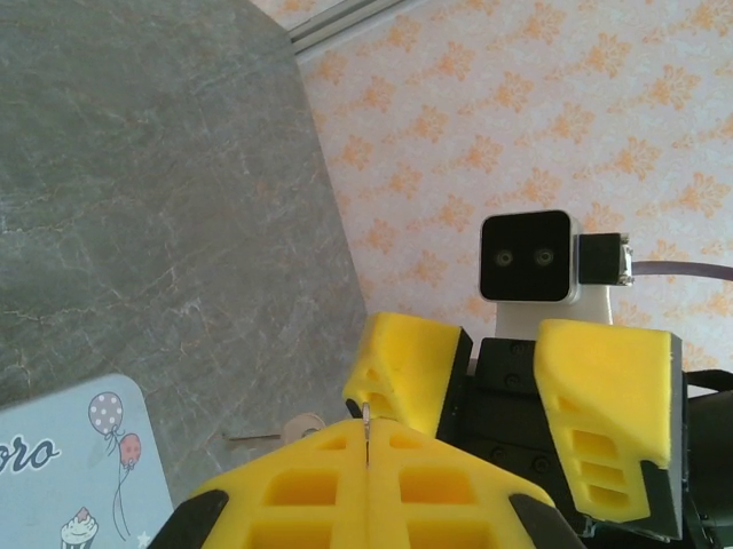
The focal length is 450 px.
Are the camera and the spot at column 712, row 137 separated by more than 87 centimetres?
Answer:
No.
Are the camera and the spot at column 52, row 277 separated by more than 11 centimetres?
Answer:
Yes.
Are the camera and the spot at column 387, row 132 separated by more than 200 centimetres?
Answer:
No.
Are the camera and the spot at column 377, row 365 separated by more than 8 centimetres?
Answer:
Yes.
